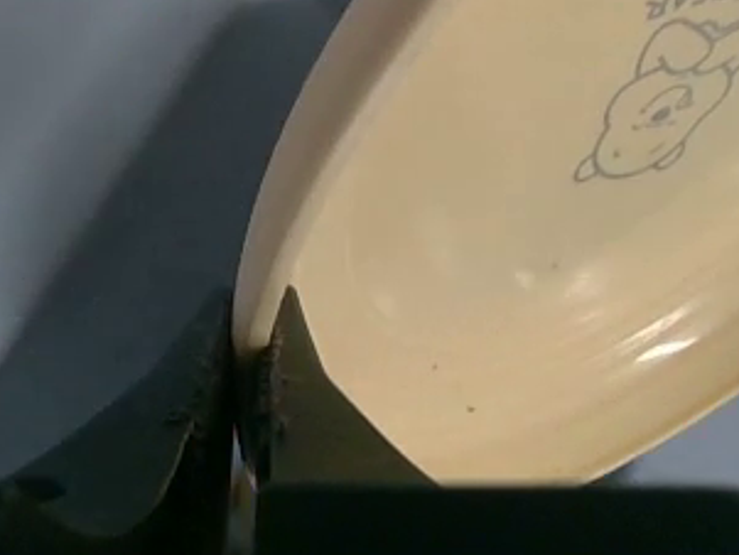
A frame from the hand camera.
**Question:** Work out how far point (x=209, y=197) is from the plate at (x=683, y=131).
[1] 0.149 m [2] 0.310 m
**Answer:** 2

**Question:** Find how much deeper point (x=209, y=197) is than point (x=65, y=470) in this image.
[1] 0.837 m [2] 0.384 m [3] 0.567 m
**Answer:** 2

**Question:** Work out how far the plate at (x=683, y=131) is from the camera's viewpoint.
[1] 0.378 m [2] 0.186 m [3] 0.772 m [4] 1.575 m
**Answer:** 2

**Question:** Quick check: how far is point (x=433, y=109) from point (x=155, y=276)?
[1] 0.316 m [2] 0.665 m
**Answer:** 1

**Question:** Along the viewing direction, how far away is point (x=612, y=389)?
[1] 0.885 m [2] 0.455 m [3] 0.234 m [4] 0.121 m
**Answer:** 3

